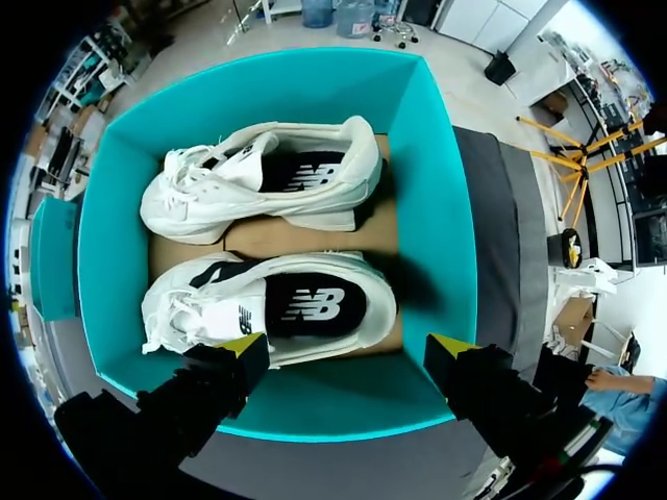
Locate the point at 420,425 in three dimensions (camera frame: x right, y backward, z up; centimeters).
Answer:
(4.9, -11.0, -11.5)

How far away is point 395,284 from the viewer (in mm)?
250

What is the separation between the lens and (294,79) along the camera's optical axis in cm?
15.1

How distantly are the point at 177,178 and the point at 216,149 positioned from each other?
0.161 feet

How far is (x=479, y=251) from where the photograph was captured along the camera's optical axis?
10.40 inches

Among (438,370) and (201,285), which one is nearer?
(438,370)

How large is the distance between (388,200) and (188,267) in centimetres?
23.6

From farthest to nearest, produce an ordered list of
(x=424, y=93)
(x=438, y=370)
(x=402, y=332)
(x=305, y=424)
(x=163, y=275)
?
(x=402, y=332)
(x=163, y=275)
(x=424, y=93)
(x=305, y=424)
(x=438, y=370)

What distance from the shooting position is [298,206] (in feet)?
0.553

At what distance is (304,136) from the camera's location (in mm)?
174

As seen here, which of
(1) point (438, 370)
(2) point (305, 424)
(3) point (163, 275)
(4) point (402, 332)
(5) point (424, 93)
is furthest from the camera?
(4) point (402, 332)

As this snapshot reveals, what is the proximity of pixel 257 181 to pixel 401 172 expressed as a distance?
0.152 m

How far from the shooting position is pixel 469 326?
0.390ft

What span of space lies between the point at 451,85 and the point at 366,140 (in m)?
1.753

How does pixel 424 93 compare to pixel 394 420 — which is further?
pixel 424 93

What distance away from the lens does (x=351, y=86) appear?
16.7cm

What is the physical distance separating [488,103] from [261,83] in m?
1.900

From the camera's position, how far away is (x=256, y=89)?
0.153 metres

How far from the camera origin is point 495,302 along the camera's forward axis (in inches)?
10.39

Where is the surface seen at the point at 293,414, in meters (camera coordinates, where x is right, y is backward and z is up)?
(-0.041, -0.129, -0.117)

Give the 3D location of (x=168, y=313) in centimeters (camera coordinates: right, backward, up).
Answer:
(-16.1, -14.2, -5.0)

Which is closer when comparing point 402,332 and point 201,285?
point 201,285

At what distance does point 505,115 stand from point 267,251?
6.736 feet
